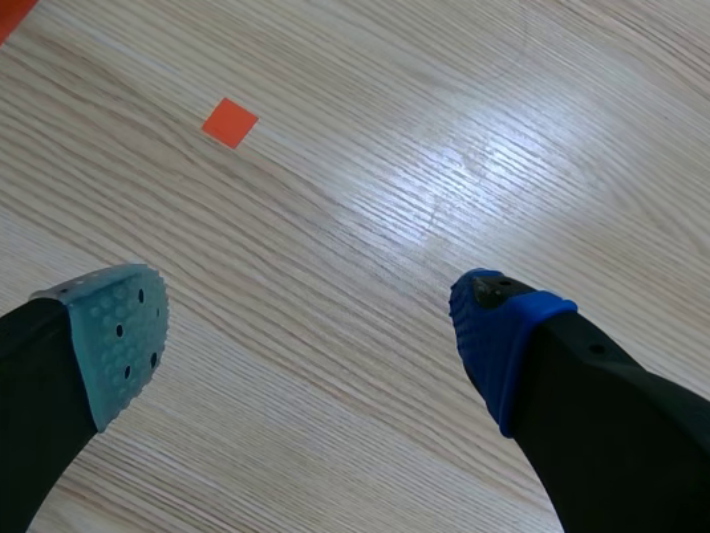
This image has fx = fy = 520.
<question>From the camera's point of view, how much farther is the surface at <708, 62> than the surface at <25, 222>?</question>
<answer>Measured from the camera, the surface at <708, 62> sits behind the surface at <25, 222> by 3.3 in.</answer>
<question>Between the surface at <247, 126> and the surface at <678, 41>, which is nearer the lens?</question>
<answer>Of the surface at <678, 41> and the surface at <247, 126>, nearest the camera position is the surface at <247, 126>.</answer>
<question>Say the depth of the surface at <349, 51>.</question>
<answer>The estimated depth of the surface at <349, 51> from the camera is 10.7 in.</answer>
<question>Estimate, in the real 3D scene, the distance from the surface at <25, 222> to the surface at <678, 41>.</question>
<answer>The surface at <25, 222> and the surface at <678, 41> are 14.6 in apart.</answer>
<question>What's the depth to the surface at <616, 129>?</question>
<answer>The surface at <616, 129> lies at roughly 11.3 in from the camera.</answer>
